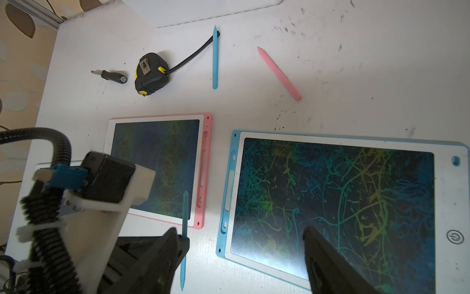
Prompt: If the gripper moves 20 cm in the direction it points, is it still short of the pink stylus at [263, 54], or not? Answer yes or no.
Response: Yes

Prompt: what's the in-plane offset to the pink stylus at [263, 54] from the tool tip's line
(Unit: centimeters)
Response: Right by 4.2 cm, then up by 9.1 cm

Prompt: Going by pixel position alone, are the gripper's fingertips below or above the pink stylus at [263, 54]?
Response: Below

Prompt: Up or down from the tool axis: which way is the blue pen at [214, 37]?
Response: Up

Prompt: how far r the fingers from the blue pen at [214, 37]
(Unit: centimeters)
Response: About 33.0 cm

